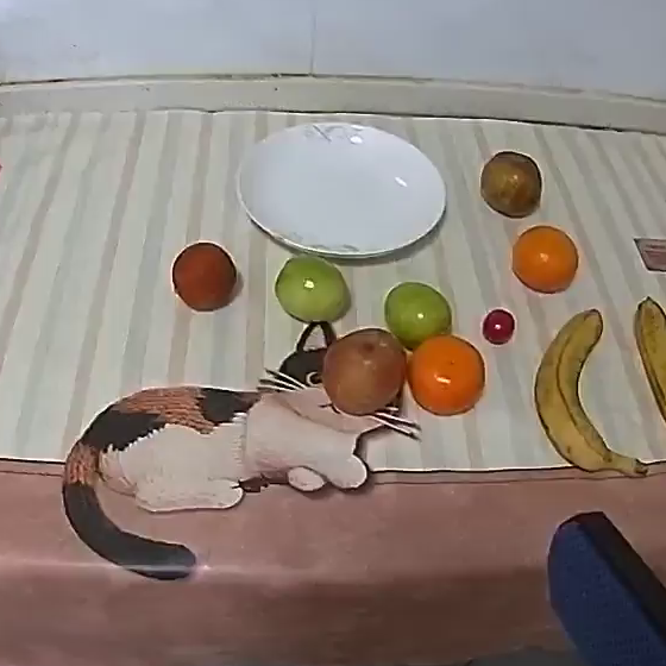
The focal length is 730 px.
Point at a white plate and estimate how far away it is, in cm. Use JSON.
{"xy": [344, 192], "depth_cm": 75.2}
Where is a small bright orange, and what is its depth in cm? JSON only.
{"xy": [443, 369], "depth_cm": 56.0}
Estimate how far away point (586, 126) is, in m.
0.849
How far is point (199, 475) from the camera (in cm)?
54.2
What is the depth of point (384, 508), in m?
0.521
